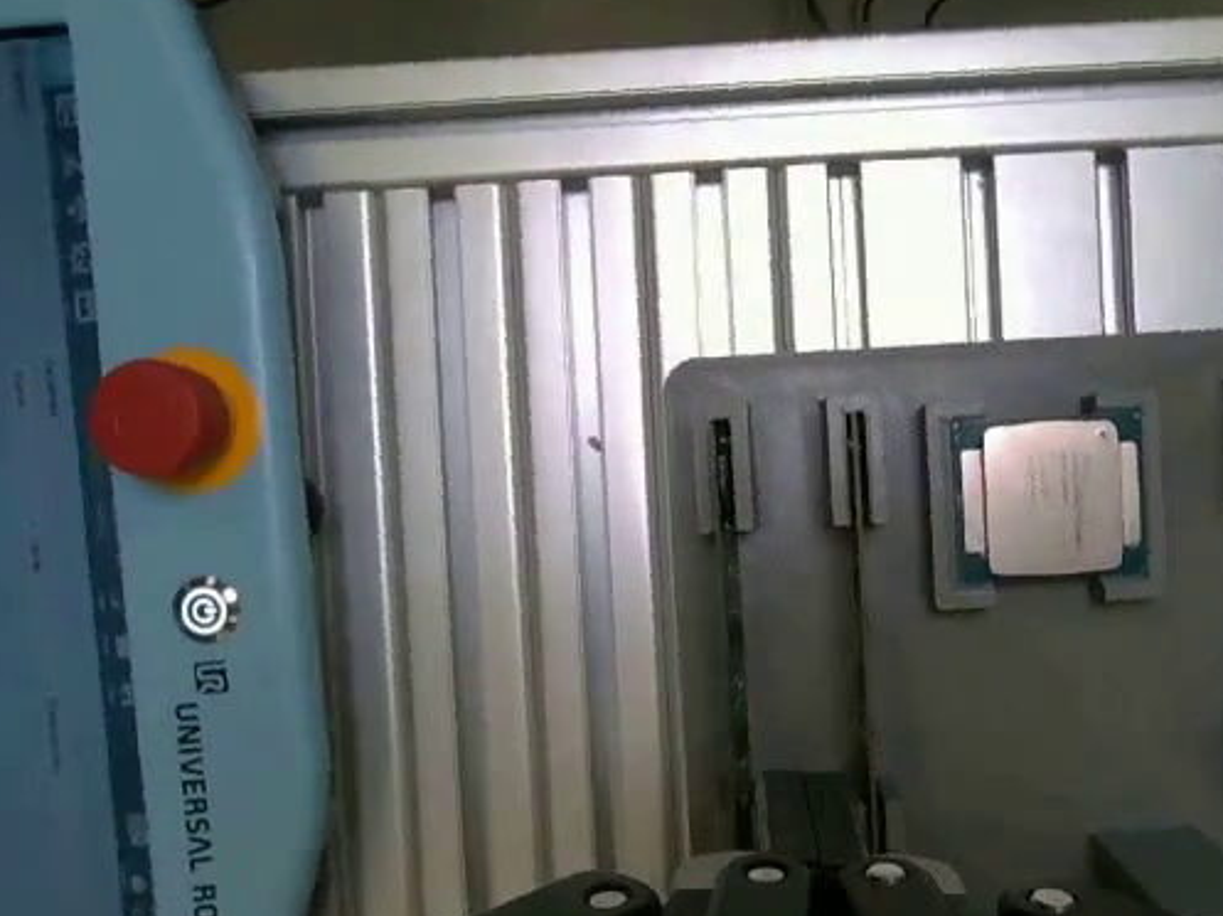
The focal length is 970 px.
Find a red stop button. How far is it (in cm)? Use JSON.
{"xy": [156, 414], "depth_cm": 23.1}
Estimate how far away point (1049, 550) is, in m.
0.267
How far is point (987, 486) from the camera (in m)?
0.267
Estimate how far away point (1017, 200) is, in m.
0.287
